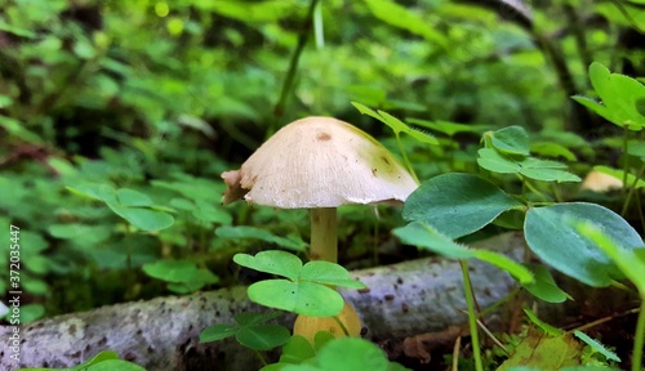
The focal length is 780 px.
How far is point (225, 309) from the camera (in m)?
0.238
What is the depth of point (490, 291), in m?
0.253
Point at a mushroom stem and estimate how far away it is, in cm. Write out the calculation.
Position in the image: (324, 235)
Edge pixels: (323, 208), (324, 259)
Apparent size = sqrt((324 - 323)^2 + (259 - 208)^2) = 51 px
Physical size: about 1.5 cm
Depth = focal length * physical size / apparent size = 780 * 1.5 / 51 = 22.9 cm
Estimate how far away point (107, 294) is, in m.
0.304
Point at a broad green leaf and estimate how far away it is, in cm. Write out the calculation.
Position in the image: (458, 250)
Edge pixels: (396, 228), (532, 275)
Apparent size = sqrt((532 - 396)^2 + (275 - 228)^2) = 144 px
Physical size: about 2.9 cm
Depth = focal length * physical size / apparent size = 780 * 2.9 / 144 = 15.7 cm
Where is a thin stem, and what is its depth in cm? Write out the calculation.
Position in the image: (626, 160)
Edge pixels: (625, 195), (626, 129)
Apparent size = sqrt((626 - 625)^2 + (195 - 129)^2) = 66 px
Physical size: about 1.9 cm
Depth = focal length * physical size / apparent size = 780 * 1.9 / 66 = 22.5 cm
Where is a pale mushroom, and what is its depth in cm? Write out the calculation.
Position in the image: (320, 187)
Edge pixels: (312, 117), (338, 334)
Apparent size = sqrt((338 - 312)^2 + (334 - 117)^2) = 219 px
Physical size: about 5.8 cm
Depth = focal length * physical size / apparent size = 780 * 5.8 / 219 = 20.7 cm
